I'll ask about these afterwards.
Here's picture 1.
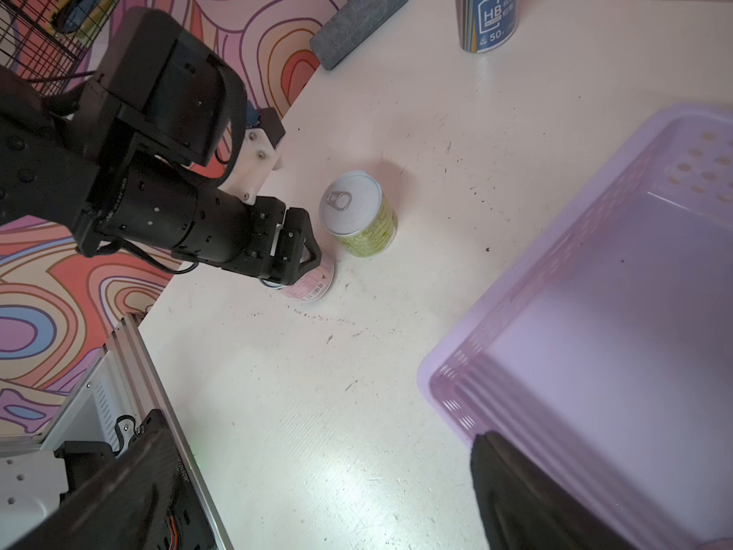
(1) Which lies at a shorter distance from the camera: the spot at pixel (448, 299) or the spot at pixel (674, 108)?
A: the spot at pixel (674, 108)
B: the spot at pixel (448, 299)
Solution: A
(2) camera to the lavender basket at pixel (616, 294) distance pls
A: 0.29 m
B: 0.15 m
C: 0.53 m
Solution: A
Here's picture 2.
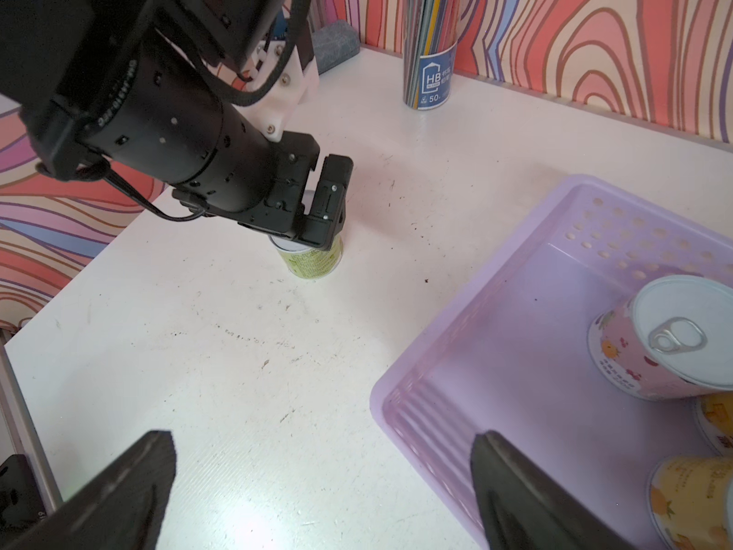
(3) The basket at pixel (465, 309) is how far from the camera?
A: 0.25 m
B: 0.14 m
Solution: A
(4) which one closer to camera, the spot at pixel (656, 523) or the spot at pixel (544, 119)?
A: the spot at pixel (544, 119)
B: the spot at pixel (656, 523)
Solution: B
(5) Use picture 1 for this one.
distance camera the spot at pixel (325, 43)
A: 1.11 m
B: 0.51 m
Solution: B
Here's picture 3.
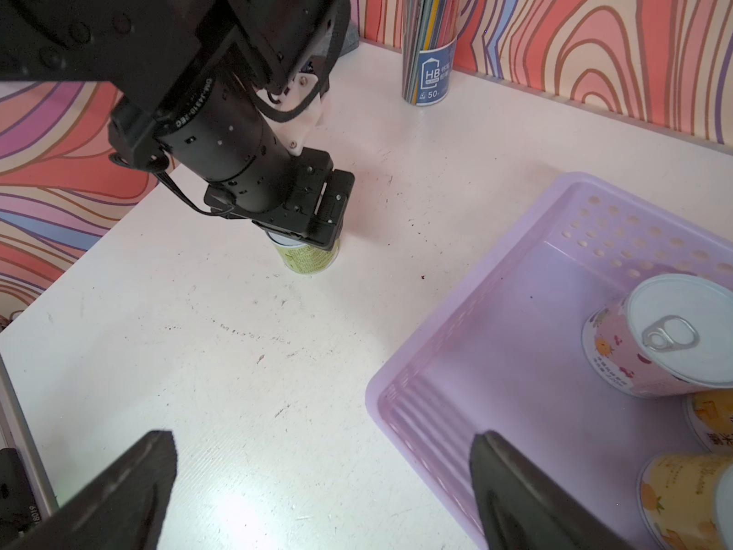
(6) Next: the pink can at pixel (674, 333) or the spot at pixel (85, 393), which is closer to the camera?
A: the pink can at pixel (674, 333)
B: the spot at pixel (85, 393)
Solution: A
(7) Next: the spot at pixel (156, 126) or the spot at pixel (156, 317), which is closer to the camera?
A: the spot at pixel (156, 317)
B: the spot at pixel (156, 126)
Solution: B
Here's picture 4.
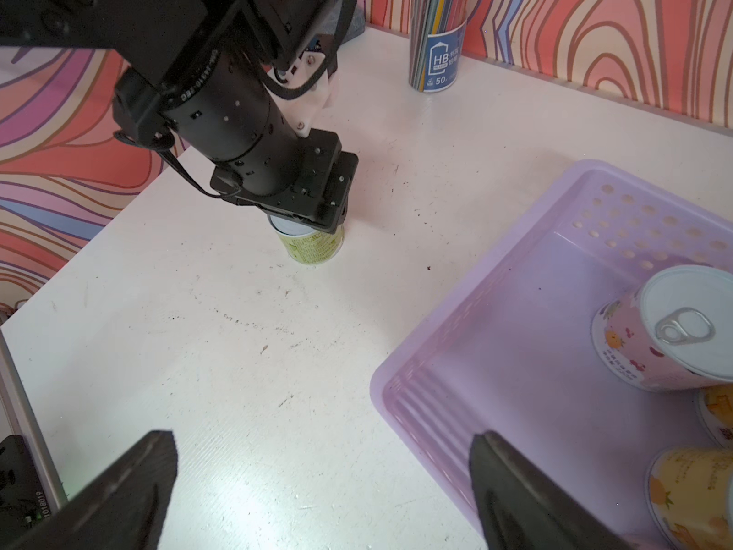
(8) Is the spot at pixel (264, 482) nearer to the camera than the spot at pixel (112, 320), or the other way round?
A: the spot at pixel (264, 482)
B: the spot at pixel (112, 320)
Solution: A
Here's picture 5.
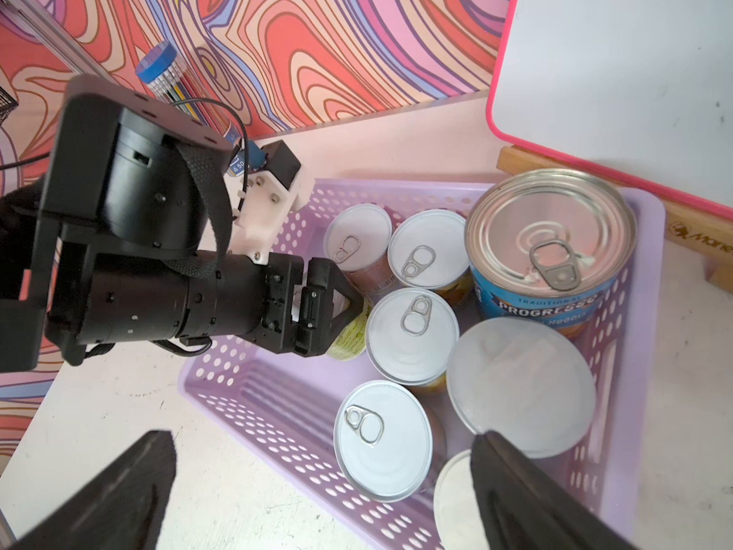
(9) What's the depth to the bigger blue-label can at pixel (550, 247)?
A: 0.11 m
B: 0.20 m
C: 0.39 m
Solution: B
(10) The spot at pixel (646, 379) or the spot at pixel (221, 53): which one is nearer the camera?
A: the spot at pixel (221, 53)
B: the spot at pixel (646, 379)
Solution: B
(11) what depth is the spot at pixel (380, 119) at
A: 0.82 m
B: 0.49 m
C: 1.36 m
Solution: B
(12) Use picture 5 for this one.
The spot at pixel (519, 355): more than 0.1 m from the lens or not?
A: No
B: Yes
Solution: B
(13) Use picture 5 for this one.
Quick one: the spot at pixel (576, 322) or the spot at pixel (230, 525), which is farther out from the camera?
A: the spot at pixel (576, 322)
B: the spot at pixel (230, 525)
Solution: B
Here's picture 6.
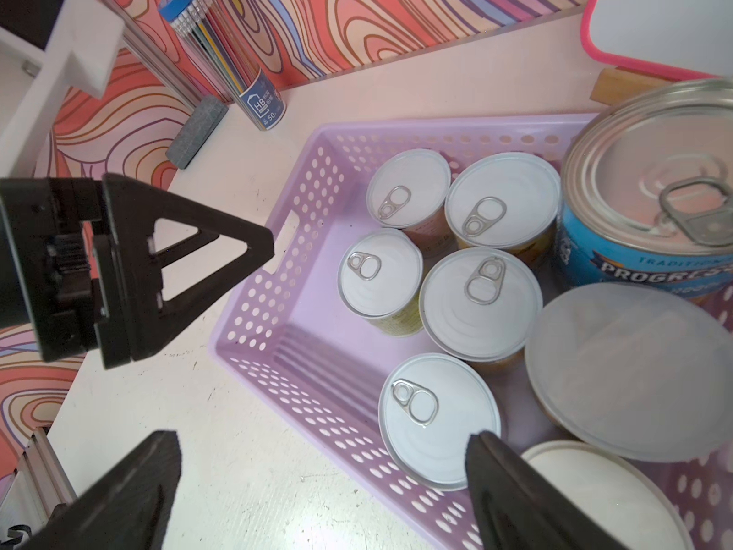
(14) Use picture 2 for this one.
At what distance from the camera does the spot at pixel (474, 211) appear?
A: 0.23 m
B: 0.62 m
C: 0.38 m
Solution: C
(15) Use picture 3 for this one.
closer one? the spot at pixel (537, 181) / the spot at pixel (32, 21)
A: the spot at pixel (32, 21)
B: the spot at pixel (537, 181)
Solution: A
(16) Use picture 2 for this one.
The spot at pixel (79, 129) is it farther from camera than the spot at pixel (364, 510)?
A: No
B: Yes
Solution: A
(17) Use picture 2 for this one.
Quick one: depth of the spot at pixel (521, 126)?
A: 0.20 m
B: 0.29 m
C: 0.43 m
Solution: C
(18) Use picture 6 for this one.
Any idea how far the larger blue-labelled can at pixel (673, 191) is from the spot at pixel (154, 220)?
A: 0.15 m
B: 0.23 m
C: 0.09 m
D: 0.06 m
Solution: B
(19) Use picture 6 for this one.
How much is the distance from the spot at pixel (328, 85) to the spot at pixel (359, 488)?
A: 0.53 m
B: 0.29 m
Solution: A
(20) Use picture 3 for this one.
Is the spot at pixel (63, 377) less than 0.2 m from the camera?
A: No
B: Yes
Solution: A
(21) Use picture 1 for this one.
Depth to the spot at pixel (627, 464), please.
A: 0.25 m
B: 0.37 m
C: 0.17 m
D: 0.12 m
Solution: A
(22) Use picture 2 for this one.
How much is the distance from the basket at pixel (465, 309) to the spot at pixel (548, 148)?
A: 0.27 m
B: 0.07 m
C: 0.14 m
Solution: A
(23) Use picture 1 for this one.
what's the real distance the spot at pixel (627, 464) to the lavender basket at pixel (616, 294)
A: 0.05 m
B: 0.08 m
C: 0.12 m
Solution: C
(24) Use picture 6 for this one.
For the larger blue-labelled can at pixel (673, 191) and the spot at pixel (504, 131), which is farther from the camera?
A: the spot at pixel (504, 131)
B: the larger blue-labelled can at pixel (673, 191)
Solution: A
